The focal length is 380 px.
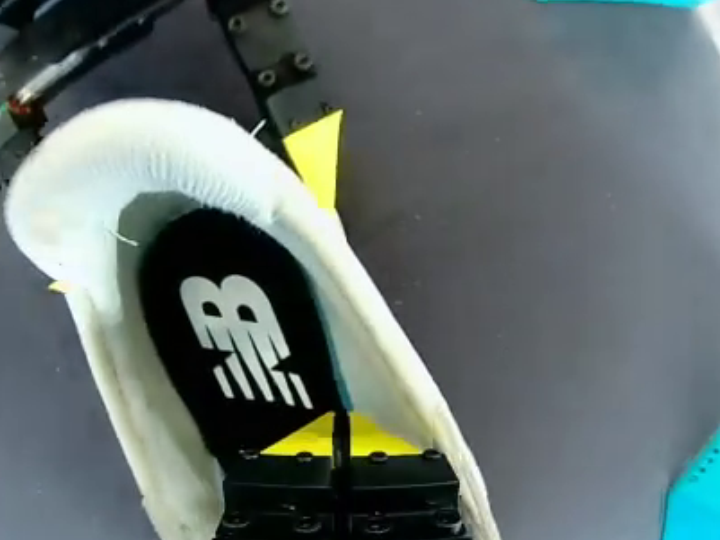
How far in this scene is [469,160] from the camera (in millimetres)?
175

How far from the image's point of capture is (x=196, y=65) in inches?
6.04

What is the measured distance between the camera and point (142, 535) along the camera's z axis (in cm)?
15.0

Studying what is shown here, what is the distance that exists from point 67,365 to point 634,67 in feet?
1.34

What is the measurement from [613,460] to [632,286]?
0.401ft

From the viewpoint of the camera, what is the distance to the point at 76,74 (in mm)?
90

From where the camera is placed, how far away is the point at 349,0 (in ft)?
0.54

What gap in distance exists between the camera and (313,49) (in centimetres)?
16.2

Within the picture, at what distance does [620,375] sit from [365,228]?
18.8cm

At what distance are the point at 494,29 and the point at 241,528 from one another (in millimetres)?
246

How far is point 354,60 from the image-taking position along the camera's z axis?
0.541ft

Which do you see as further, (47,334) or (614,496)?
(614,496)

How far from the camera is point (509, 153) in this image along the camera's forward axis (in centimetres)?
17.8

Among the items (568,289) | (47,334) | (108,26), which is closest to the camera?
(108,26)

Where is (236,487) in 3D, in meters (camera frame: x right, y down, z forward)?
(-0.027, 0.048, 0.071)

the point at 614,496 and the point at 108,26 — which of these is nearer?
the point at 108,26

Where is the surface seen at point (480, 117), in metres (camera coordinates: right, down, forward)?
(0.062, -0.078, 0.175)

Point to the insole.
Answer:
[237, 339]
